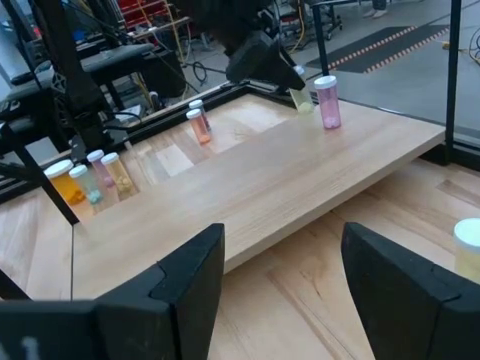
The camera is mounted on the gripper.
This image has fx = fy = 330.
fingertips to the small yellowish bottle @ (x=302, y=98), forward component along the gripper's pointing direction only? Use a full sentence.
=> The remaining forward travel before the fingers are even with the small yellowish bottle @ (x=302, y=98) is 35.7cm.
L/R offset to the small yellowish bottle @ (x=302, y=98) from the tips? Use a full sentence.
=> Seen from the wrist camera, the small yellowish bottle @ (x=302, y=98) is offset from the fingertips by 5.1cm to the right.
